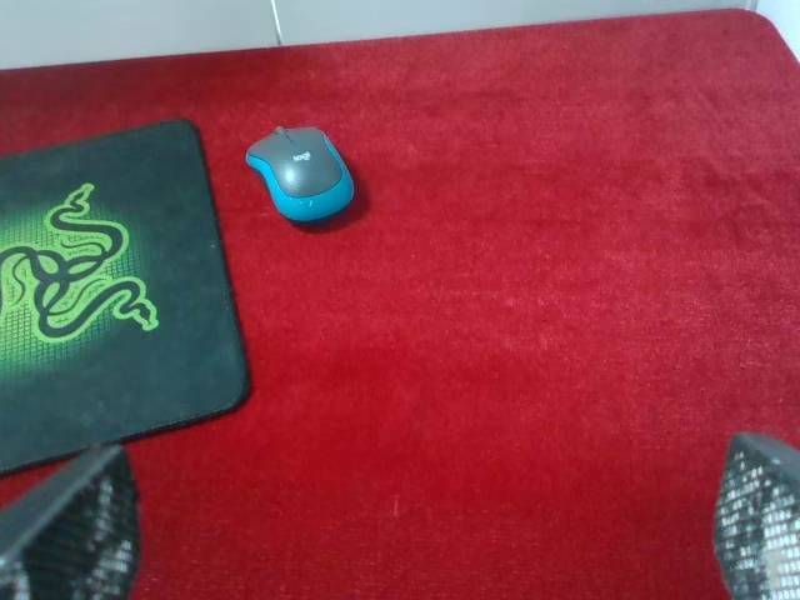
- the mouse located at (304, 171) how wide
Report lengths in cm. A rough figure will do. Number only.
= 5
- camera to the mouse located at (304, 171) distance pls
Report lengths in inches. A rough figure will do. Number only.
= 18
